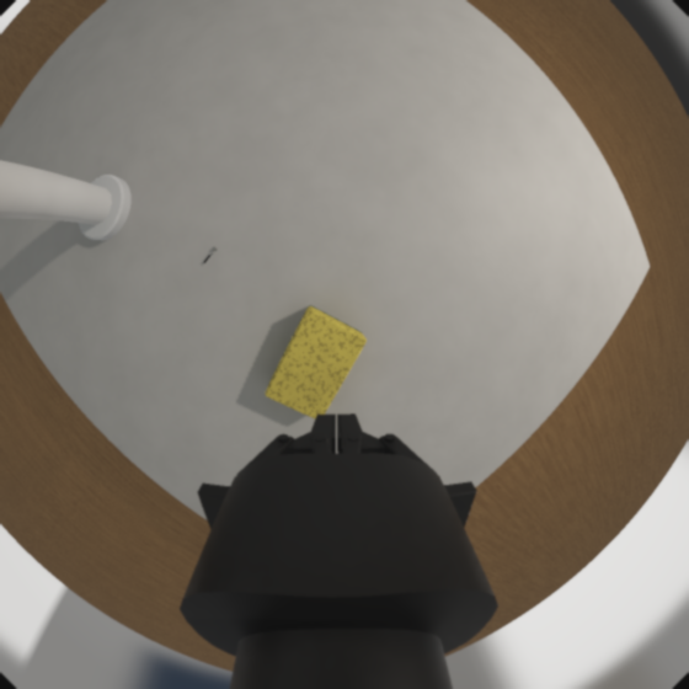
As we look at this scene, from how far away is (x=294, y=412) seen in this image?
0.37 meters

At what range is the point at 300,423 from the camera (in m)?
0.38

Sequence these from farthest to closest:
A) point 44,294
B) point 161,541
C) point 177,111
point 161,541
point 44,294
point 177,111

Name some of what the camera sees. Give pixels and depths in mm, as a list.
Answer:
- sponge (315, 363): 321 mm

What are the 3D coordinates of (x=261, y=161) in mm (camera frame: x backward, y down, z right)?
(-294, -216, -98)

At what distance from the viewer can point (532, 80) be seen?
0.912 feet

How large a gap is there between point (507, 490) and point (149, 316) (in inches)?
71.69

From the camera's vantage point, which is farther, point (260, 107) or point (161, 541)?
point (161, 541)

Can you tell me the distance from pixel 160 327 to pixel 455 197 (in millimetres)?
412

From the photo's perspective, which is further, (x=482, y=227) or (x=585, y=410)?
(x=585, y=410)

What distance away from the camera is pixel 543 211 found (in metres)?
0.34

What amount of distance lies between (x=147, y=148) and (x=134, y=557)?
7.826 ft

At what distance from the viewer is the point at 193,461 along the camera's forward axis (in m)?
0.38

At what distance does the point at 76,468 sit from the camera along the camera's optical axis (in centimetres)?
111.6

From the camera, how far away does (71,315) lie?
30.7cm

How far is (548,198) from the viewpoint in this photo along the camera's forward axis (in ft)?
1.09

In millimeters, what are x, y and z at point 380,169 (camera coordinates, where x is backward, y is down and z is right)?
(-309, -210, 43)

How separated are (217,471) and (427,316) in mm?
371
